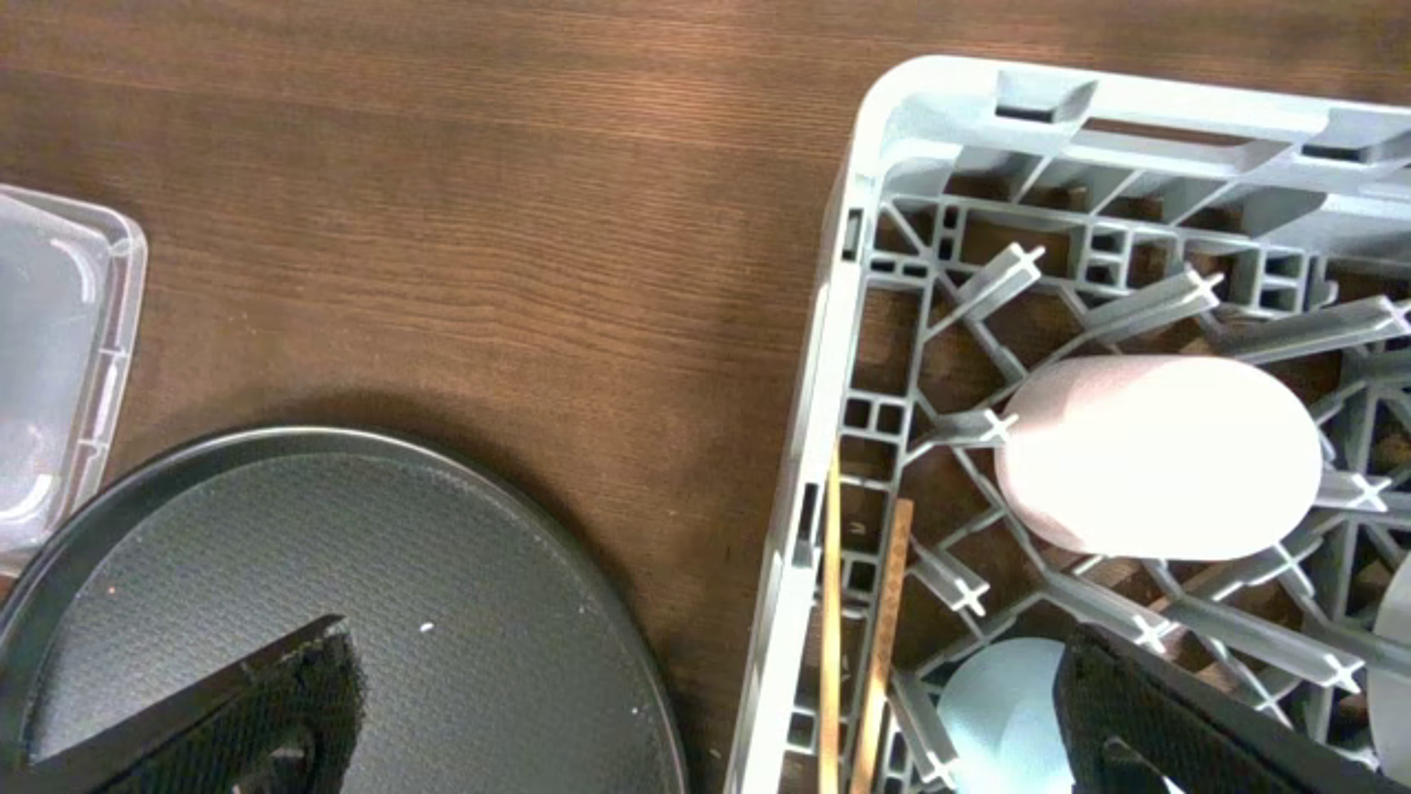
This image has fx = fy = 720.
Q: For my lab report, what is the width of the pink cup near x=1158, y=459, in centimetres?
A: Just about 6.3 centimetres.
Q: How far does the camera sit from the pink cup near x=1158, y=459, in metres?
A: It's roughly 0.203 metres from the lens.
